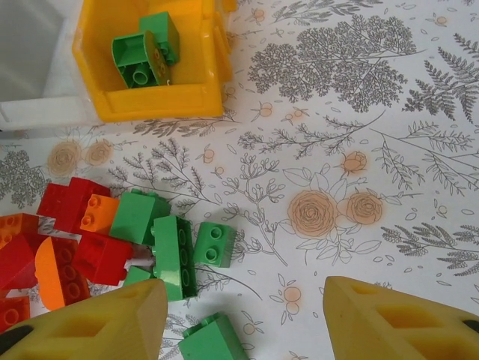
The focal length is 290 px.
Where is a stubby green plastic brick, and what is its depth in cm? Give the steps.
Position in the image: (215, 241)
Opposite edges: (210, 264), (218, 223)
Apparent size = √((218 − 210)² + (264 − 223)²) = 42 px
True size ≈ 3.1 cm
Depth = focal length × true size ÷ apparent size = 290 × 3.1 ÷ 42 = 21.4 cm
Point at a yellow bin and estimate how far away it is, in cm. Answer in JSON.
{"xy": [193, 14], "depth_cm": 32.7}
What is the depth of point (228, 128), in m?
0.279
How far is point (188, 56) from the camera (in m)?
0.311
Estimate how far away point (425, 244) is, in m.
0.217
